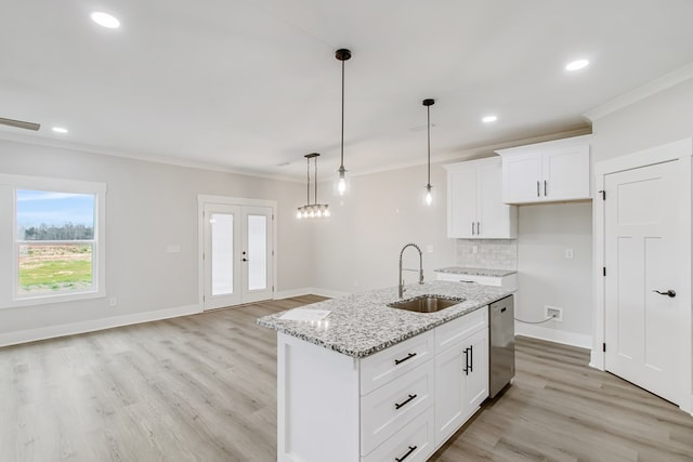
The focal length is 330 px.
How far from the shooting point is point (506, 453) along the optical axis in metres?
2.21

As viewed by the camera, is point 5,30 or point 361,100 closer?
point 5,30

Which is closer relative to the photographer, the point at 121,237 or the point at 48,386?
the point at 48,386

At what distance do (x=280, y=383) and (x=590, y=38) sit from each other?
3.06 meters

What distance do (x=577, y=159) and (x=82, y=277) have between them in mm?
6940

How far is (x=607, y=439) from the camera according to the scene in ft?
7.76

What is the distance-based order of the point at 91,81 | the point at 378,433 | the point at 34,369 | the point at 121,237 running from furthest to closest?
the point at 121,237
the point at 34,369
the point at 91,81
the point at 378,433

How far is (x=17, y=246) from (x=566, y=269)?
289 inches

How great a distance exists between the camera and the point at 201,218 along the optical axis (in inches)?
246

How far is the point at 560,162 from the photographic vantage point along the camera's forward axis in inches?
157

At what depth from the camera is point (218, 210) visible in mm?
6480

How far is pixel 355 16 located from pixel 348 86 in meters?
0.96

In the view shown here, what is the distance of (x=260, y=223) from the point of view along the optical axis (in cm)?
716

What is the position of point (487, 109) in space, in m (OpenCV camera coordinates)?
(1.55, -1.33, 3.64)

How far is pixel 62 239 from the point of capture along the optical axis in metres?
4.88

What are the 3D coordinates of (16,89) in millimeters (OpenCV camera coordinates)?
(-3064, -1318, 3098)

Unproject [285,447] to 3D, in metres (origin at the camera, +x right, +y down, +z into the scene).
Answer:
(-0.36, 1.27, 1.95)

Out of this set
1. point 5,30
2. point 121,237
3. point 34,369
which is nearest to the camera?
point 5,30

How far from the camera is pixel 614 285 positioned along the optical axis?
3438 millimetres

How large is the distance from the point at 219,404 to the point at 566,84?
4.20m

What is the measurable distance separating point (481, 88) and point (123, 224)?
5.44 meters

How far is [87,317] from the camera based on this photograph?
5.02 metres

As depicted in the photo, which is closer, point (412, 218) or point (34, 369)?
point (34, 369)
